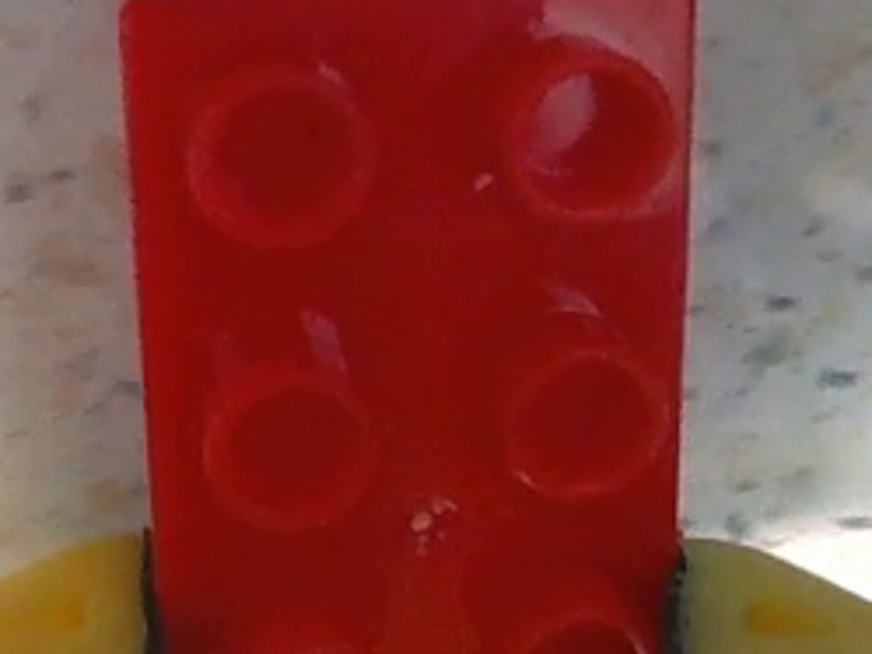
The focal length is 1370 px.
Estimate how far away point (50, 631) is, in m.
0.077
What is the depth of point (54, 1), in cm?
8.9
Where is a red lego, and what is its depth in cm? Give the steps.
Location: (414, 155)
Edges: (152, 459), (674, 450)
Span in pixels = sqrt((674 - 152)**2 + (459 - 450)**2) = 522 px
Actual span ~ 3.1 cm
Depth = focal length * actual span / span in pixels = 1370 * 3.1 / 522 = 8.1 cm
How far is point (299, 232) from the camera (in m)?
0.074
